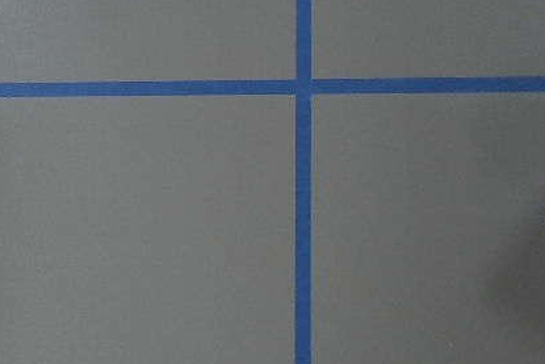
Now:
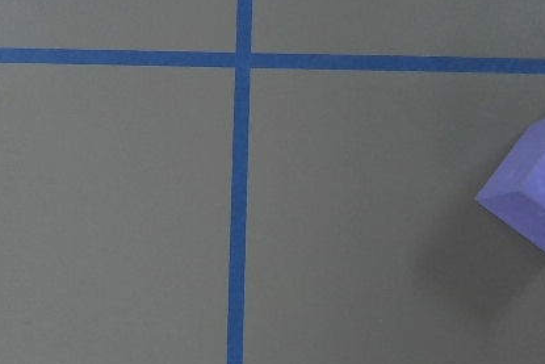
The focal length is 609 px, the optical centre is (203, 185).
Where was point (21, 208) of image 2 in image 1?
[91, 236]
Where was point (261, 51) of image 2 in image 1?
[322, 78]
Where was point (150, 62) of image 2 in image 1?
[212, 91]
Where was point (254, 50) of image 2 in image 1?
[314, 77]
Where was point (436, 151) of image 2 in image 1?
[503, 173]
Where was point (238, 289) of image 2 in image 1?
[304, 314]
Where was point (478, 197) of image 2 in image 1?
out of view
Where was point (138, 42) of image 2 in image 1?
[200, 73]
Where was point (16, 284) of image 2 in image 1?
[87, 310]
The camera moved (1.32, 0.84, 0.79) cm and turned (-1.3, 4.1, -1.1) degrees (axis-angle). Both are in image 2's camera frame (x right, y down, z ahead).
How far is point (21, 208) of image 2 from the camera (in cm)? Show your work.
In image 1: (91, 236)
Lens distortion: small
Without the rotation = (91, 236) rotated by (1.3, -4.1, 1.1) degrees = (45, 220)
Parallax in x = 45 - 21 = 24 px
Pixels from centre = 45 - 203 = -158 px
Depth = (focal length · move right - pixels from centre · move ahead) / parallax = (609 · 1.32 - (-158) · 0.79) / 24 = (803.88 - (-124.82)) / 24 = 928.7 / 24 = 38.7 cm
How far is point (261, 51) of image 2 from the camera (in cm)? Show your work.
In image 1: (322, 78)
Lens distortion: small
Without the rotation = (322, 78) rotated by (1.3, -4.1, 1.1) degrees = (280, 67)
Parallax in x = 280 - 261 = 19 px
Pixels from centre = 280 - 203 = 77 px
Depth = (focal length · move right - pixels from centre · move ahead) / parallax = (609 · 1.32 - 77 · 0.79) / 19 = (803.88 - 60.83) / 19 = 743.05 / 19 = 39.1 cm
